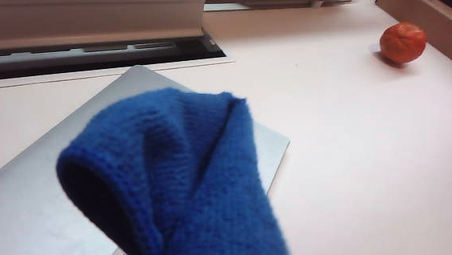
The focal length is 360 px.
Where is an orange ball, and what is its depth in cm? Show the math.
Location: (403, 40)
Edges: (403, 22), (403, 62)
Size in pixels = 62 - 22 = 40 px
Real size: about 7.3 cm
Depth = focal length * real size / size in pixels = 360 * 7.3 / 40 = 65.7 cm
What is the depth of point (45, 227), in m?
0.300
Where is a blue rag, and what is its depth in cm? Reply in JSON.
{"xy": [160, 170], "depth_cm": 10.8}
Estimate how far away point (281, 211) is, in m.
0.391
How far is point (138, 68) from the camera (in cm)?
48.4
